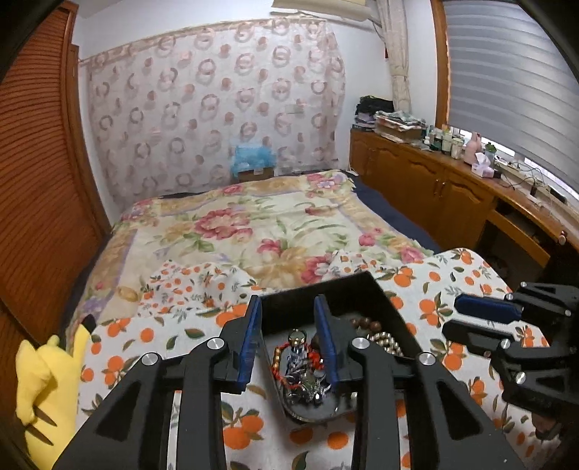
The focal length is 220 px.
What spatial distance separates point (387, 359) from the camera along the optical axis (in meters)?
0.07

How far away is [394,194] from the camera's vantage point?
1614 millimetres

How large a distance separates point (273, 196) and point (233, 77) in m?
1.20

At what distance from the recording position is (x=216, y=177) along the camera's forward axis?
1869mm

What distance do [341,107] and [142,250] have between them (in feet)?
6.58

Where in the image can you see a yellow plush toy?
[51, 380]

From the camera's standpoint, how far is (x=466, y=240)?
103.2 centimetres

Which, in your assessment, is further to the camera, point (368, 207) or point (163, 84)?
point (163, 84)

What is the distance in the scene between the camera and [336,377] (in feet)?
0.22

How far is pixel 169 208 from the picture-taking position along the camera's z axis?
1.11m

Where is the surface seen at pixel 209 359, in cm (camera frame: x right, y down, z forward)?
(-2.8, 4.1, 6.9)

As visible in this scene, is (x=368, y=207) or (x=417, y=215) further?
(x=417, y=215)

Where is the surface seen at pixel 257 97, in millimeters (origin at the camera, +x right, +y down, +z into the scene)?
(-264, -1254, 1566)

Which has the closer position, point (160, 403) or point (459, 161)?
point (160, 403)

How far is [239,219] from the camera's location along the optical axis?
100.1cm

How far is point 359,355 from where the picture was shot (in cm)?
7.3

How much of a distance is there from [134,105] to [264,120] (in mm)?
1174

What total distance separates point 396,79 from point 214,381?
7.414 ft
